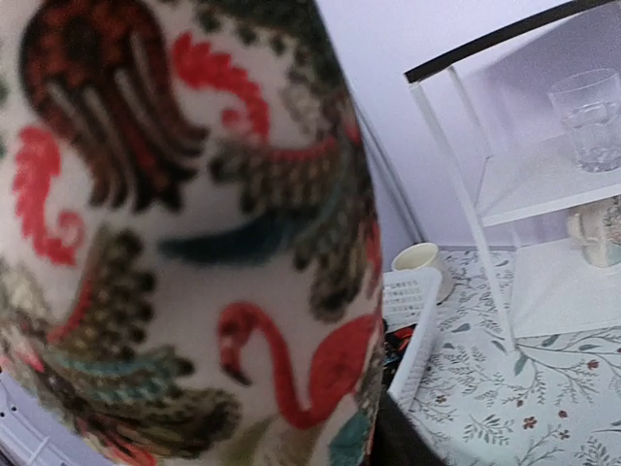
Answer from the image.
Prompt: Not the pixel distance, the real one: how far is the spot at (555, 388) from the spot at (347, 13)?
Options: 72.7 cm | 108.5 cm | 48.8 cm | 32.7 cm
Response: 72.7 cm

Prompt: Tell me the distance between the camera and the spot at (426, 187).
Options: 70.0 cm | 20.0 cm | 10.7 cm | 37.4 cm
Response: 70.0 cm

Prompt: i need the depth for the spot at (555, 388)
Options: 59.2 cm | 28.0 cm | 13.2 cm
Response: 28.0 cm

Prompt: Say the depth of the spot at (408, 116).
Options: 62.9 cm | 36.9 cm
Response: 62.9 cm

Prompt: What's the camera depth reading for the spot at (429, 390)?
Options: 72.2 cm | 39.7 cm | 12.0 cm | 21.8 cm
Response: 39.7 cm

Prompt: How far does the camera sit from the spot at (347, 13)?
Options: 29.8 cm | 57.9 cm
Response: 57.9 cm

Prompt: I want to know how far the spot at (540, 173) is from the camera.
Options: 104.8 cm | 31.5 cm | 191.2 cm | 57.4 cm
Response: 31.5 cm

